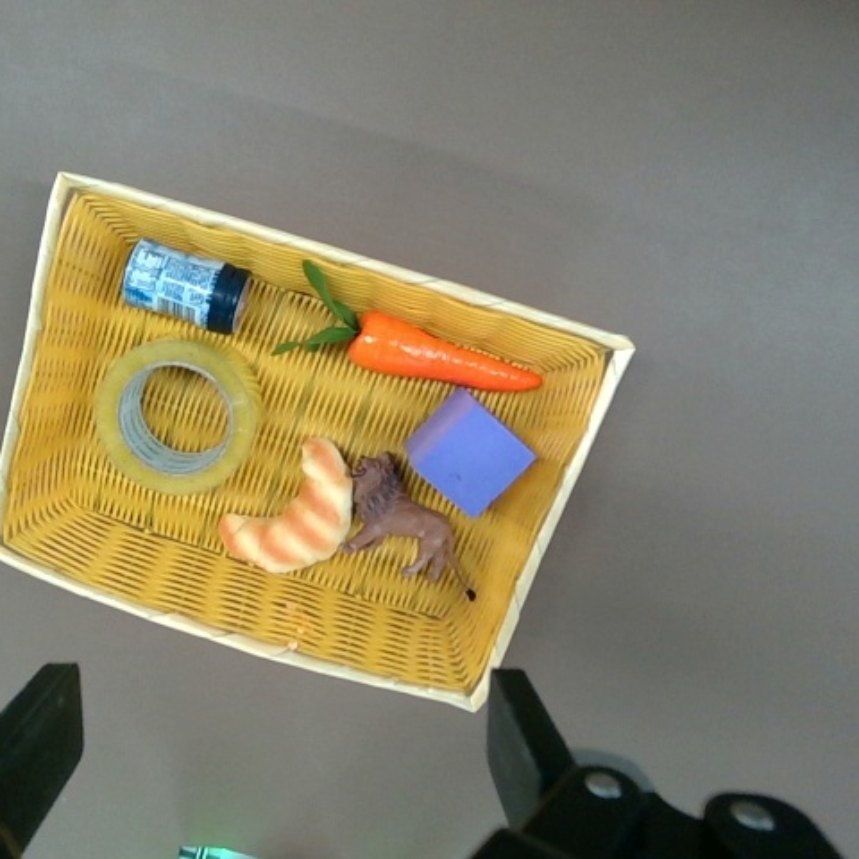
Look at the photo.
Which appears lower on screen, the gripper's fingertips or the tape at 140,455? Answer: the gripper's fingertips
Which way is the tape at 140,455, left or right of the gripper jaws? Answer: left
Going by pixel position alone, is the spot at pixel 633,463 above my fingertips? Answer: yes
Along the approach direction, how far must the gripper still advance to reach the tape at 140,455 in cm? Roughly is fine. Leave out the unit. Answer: 34
